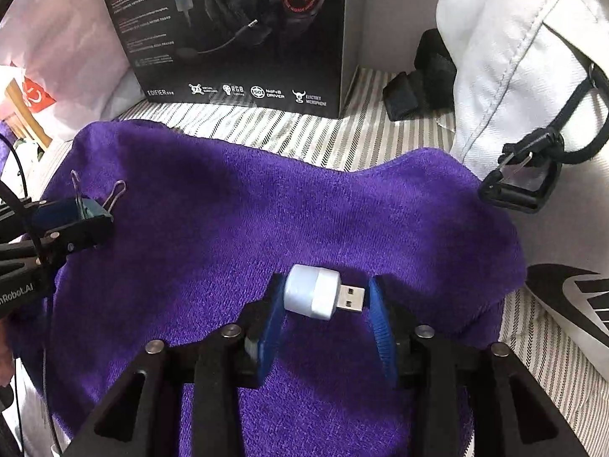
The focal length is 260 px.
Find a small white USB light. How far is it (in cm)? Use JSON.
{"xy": [314, 291], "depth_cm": 10.4}
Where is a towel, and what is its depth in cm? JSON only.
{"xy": [209, 217], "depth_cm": 14.1}
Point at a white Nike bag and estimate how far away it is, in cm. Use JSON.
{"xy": [517, 65], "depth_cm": 6.2}
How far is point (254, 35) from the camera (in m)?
0.134
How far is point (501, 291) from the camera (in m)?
0.088
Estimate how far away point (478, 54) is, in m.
0.079
